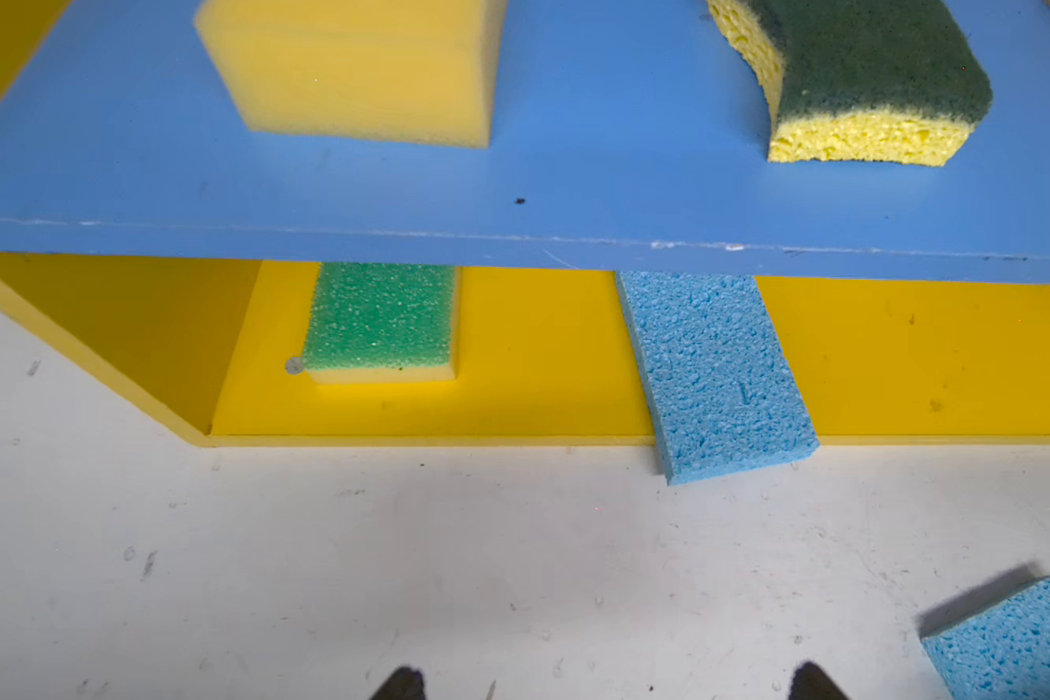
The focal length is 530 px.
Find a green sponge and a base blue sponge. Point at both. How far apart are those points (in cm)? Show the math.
Green sponge: at (381, 322), depth ≈ 25.9 cm
Base blue sponge: at (716, 372), depth ≈ 27.1 cm
Offset in the image plane ≈ 16.7 cm
Depth offset = 27.1 - 25.9 = 1.2 cm
Total distance = √(offset in the image plane² + depth offset²) = √(16.7² + 1.2²) = 16.7 cm
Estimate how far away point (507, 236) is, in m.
0.15
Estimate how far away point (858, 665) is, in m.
0.24
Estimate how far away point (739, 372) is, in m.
0.27
